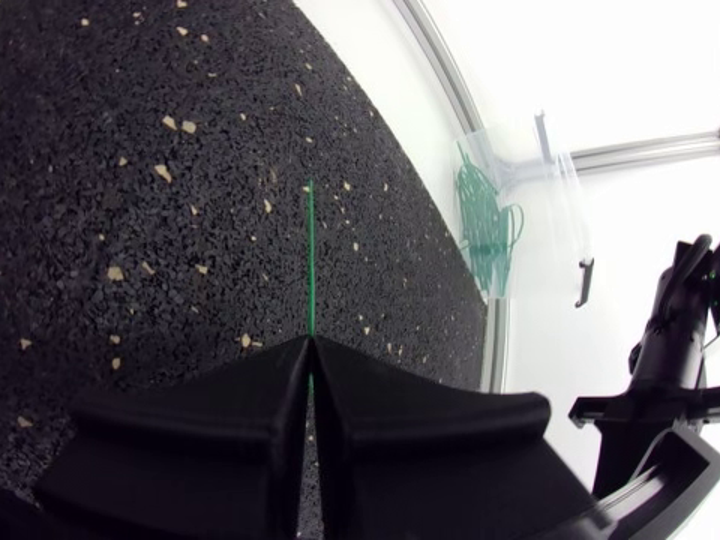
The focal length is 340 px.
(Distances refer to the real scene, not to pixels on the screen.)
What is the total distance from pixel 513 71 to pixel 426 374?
0.580m

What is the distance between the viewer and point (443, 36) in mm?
498

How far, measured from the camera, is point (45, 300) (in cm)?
6.2

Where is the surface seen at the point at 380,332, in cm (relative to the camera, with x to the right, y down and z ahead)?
(1.3, 4.0, 21.6)

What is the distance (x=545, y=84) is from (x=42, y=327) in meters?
0.760

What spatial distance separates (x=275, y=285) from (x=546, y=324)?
595 millimetres

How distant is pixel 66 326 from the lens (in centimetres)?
6.7

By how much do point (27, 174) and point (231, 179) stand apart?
0.079 meters

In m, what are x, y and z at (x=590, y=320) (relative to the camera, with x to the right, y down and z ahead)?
(0.434, 0.097, 0.528)

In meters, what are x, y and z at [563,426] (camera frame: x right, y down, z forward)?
(0.358, 0.269, 0.467)

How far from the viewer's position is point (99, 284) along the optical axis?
78 millimetres

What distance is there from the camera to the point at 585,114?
55.9cm

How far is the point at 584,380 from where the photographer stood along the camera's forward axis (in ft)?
1.593

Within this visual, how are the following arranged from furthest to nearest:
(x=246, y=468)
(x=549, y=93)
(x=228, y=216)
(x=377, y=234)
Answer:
(x=549, y=93) → (x=377, y=234) → (x=228, y=216) → (x=246, y=468)

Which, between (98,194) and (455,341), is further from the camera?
(455,341)

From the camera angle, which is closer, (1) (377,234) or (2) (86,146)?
(2) (86,146)

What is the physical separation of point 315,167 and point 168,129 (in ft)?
0.281

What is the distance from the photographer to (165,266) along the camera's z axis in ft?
0.323

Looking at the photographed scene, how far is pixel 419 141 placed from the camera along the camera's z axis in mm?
363

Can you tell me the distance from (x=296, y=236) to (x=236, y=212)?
0.118 ft

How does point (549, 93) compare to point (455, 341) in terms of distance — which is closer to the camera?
point (455, 341)

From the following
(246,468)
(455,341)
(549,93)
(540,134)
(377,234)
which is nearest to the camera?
(246,468)

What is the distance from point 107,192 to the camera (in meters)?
0.081
